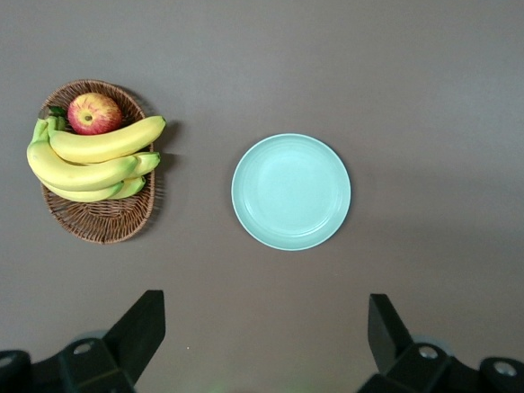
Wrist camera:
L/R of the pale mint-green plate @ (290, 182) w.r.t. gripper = right
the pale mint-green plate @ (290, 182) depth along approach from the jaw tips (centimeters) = 43.8
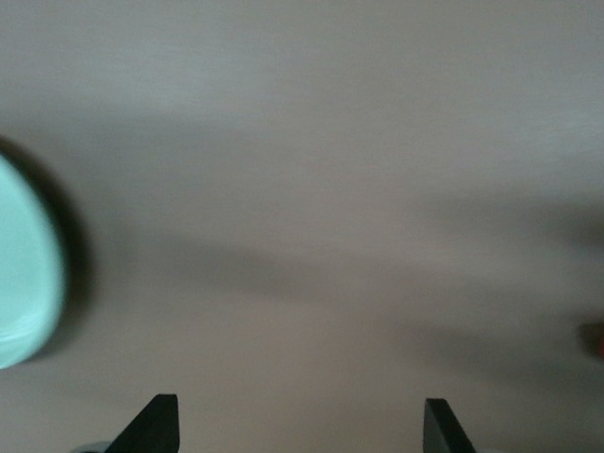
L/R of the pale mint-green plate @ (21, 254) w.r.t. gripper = left
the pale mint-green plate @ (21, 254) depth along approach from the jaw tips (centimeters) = 16.6
